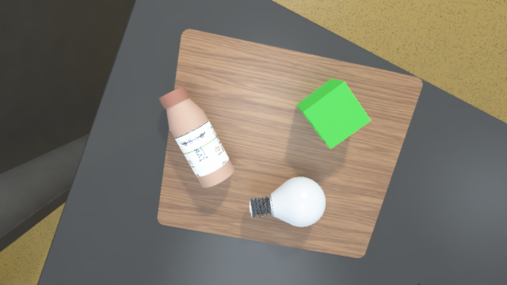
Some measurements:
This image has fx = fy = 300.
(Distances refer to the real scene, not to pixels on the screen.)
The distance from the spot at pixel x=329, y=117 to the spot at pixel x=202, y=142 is 13.5 centimetres.
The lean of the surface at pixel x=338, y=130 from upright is 90 degrees.
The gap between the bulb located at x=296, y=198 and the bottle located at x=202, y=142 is 3.7 centimetres.
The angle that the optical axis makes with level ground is 75 degrees.
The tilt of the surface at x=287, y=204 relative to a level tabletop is 39 degrees.
